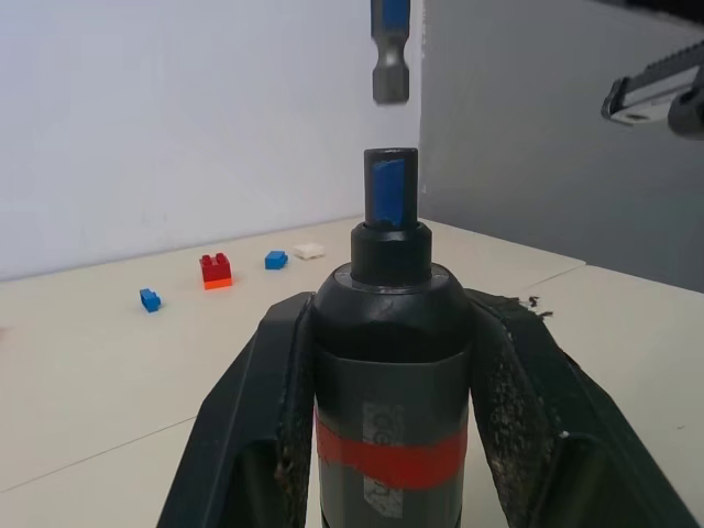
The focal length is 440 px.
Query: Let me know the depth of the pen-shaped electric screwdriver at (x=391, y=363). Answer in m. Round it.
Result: about 0.08 m
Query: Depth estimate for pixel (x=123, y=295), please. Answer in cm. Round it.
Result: about 49 cm
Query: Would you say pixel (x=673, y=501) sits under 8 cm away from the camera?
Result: yes
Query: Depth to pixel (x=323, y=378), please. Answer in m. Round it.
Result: about 0.09 m
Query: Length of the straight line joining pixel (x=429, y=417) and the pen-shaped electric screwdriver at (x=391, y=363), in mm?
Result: about 14 mm
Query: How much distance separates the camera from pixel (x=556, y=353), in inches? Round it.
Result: about 3 in
